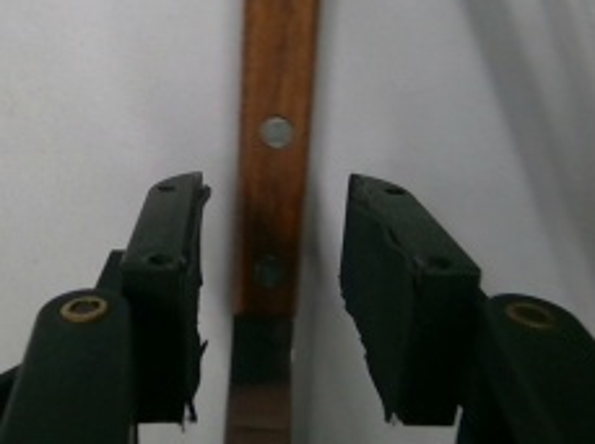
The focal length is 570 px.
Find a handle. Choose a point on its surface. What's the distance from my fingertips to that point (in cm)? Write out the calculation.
Where the fingertips would meet: at (262, 209), depth ≈ 11.2 cm
Handle: at (279, 84), depth ≈ 10.8 cm
Forward = object depth - fingertip depth = 10.8 - 11.2 = -0.4 cm
Right of the fingertips ≈ 0.3 cm
Down from the fingertips ≈ -2.4 cm
Distance = sqrt(forward^2 + right^2 + down^2) = sqrt((-0.4)^2 + 0.3^2 + (-2.4)^2) = 2.5 cm
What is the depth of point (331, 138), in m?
0.12
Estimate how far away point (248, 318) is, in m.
0.10
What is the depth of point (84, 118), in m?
0.12
